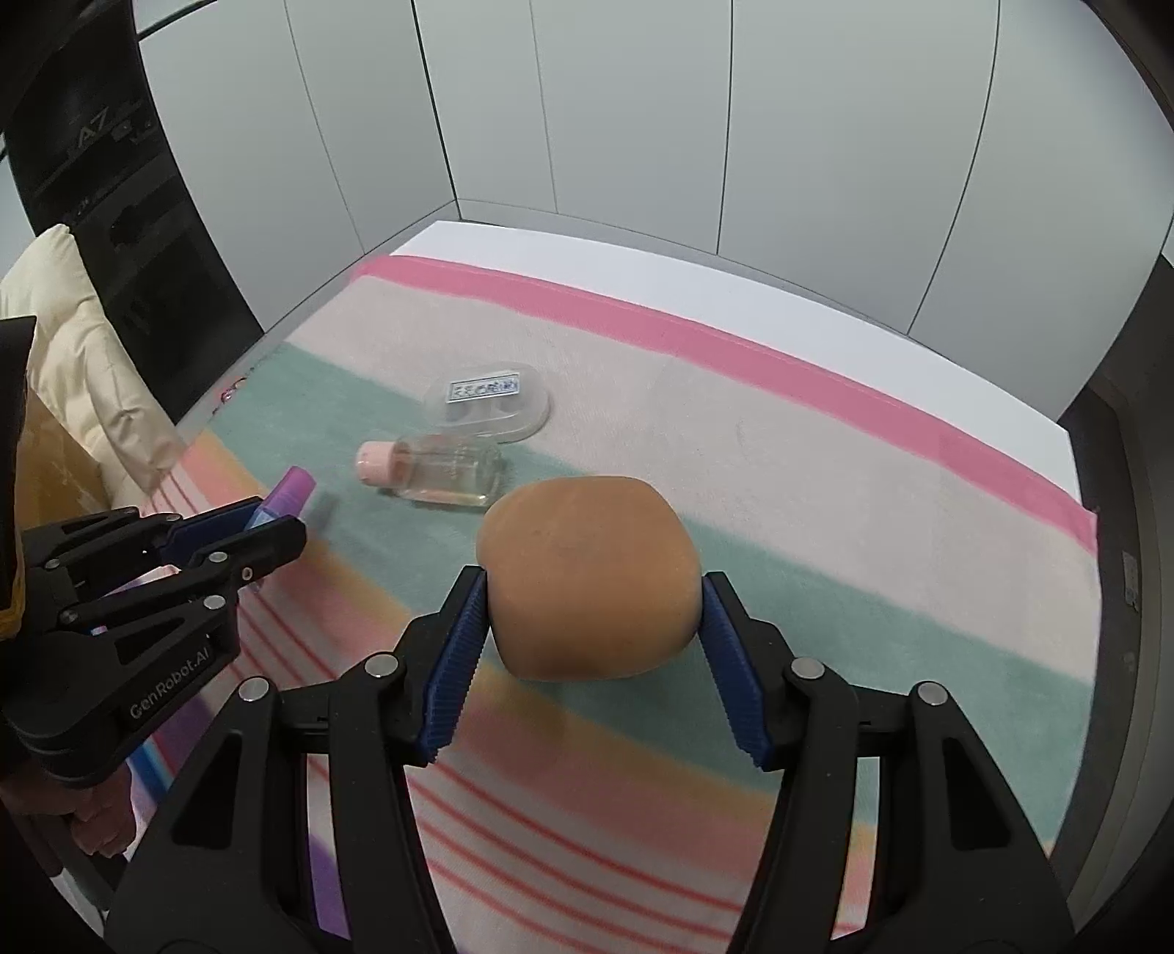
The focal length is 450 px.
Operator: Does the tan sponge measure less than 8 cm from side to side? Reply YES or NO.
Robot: YES
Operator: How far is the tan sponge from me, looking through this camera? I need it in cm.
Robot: The tan sponge sits about 10.6 cm away.
